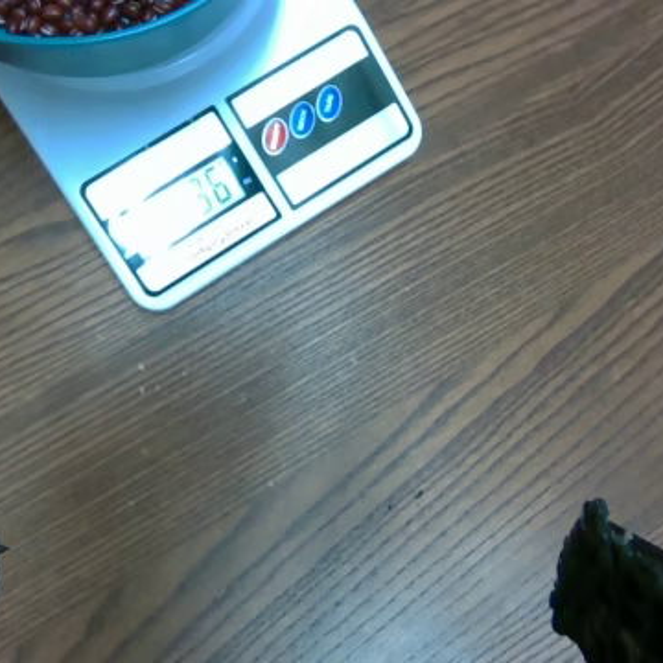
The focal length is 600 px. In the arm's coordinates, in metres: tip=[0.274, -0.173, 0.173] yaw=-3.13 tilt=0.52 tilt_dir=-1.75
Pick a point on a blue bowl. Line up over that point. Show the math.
Blue bowl: at (111, 54)
Spot straight below the gripper: (241, 424)
Gap right in the image ≈ -0.048 m
Gap up in the image ≈ 0.134 m
Image right, in the arm's axes = (cos(yaw), sin(yaw)) = (cos(-3.13), sin(-3.13)) = (-1.000, -0.012)
Image up, in the arm's axes = (-sin(yaw), cos(yaw)) = (0.012, -1.000)
Move = gap right · image right + gap up · image up = -0.048 · (-1.000, -0.012) + 0.134 · (0.012, -1.000) = (0.050, -0.133) m
New position = tip + move = (0.274, -0.173) + (0.050, -0.133) = (0.324, -0.306) m
Length of the move = √(0.050² + (-0.133)²) = 0.142 m
Lined up to begin with (within 0.02 m)? 0.142 ≥ 0.02, so no
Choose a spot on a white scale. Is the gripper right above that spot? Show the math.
White scale: at (201, 150)
Spot straight below the gripper: (241, 424)
Gap right in the image ≈ -0.020 m
Gap up in the image ≈ 0.120 m
Image right, in the arm's axes = (cos(yaw), sin(yaw)) = (cos(-3.13), sin(-3.13)) = (-1.000, -0.012)
Image up, in the arm's axes = (-sin(yaw), cos(yaw)) = (0.012, -1.000)
Move = gap right · image right + gap up · image up = -0.020 · (-1.000, -0.012) + 0.120 · (0.012, -1.000) = (0.021, -0.120) m
New position = tip + move = (0.274, -0.173) + (0.021, -0.120) = (0.295, -0.293) m
Length of the move = √(0.021² + (-0.120)²) = 0.122 m
Lined up (within 0.02 m)? 0.122 ≥ 0.02, so no
